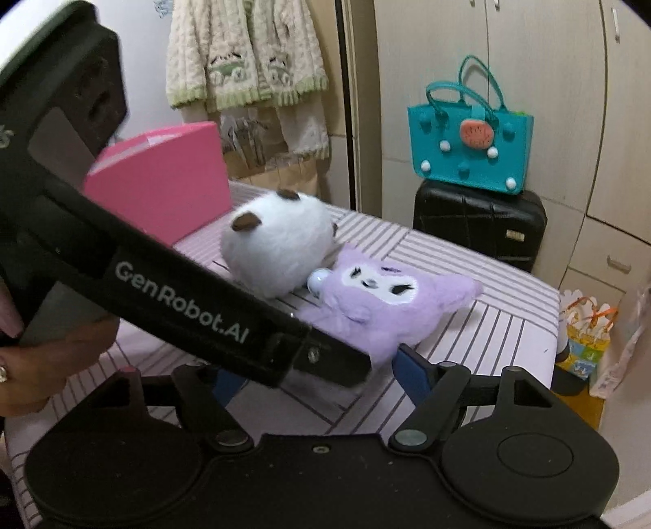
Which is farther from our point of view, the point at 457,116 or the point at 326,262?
the point at 457,116

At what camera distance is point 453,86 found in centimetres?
45.9

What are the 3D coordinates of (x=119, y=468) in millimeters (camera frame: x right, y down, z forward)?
(-37, 34, 38)

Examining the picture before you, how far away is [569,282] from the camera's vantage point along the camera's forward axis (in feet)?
2.443

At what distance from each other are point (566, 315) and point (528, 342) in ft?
2.765

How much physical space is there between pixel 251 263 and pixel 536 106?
0.857m

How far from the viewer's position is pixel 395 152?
92.3 cm

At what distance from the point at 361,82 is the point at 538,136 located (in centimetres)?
68.6

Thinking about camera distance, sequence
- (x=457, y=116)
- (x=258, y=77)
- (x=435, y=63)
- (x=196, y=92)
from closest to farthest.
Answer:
(x=457, y=116) < (x=435, y=63) < (x=196, y=92) < (x=258, y=77)

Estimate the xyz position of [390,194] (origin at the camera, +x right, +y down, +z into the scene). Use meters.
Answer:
(0.249, -0.310, 1.027)

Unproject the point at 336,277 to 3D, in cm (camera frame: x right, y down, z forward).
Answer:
(1.0, -0.3, 18.4)

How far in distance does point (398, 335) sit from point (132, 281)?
128mm

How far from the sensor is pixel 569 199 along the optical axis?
628mm

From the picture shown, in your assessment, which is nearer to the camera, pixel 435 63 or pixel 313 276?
pixel 313 276

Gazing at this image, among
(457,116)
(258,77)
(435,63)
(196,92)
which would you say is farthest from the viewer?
(258,77)

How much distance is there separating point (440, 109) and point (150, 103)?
1333 mm

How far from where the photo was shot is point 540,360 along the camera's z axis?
15.6 centimetres

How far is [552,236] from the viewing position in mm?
722

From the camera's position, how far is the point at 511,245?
629mm

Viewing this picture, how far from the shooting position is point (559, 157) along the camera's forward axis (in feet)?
1.933

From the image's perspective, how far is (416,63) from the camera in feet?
2.286

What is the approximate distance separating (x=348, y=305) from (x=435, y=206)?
65.1 centimetres

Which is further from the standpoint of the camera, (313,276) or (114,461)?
(313,276)
